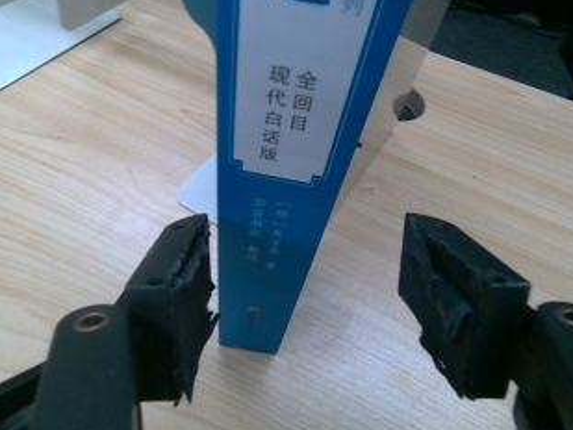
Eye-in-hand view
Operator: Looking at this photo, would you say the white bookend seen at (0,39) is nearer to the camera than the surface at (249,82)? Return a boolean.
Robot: false
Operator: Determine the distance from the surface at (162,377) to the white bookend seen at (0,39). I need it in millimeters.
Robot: Measured point to point, the surface at (162,377) and the white bookend seen at (0,39) are 339 mm apart.
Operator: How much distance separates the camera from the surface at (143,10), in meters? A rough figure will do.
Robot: The distance from the camera to the surface at (143,10) is 0.34 m.
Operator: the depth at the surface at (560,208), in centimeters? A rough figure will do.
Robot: Along the camera's viewing axis, the surface at (560,208) is 26 cm out.
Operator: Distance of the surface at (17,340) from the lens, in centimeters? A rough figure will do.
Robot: The distance between the lens and the surface at (17,340) is 18 cm.
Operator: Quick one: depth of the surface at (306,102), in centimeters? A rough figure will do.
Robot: The camera is separated from the surface at (306,102) by 7 cm.
